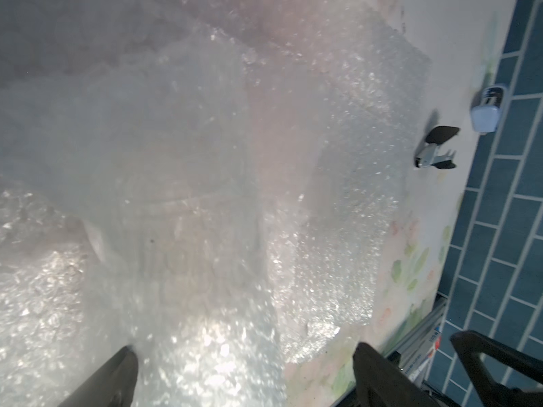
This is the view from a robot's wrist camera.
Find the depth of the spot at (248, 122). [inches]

6.1 in

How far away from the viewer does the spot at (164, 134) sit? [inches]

4.9 in

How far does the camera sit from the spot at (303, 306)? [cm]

24.8 cm

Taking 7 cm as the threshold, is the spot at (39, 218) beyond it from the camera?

Yep

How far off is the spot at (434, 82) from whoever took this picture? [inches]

11.5 in

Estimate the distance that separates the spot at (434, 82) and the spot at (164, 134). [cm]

31.3 cm

